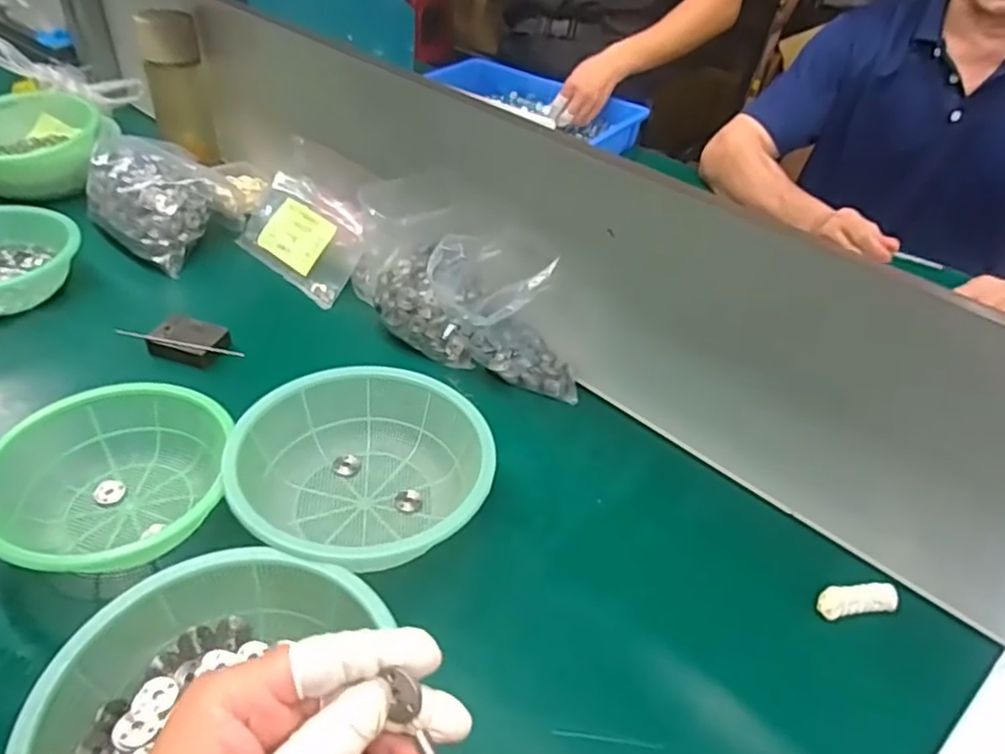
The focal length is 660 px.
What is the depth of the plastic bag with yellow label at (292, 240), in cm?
75.4
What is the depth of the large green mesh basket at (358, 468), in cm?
50.2
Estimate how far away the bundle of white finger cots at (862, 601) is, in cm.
48.1
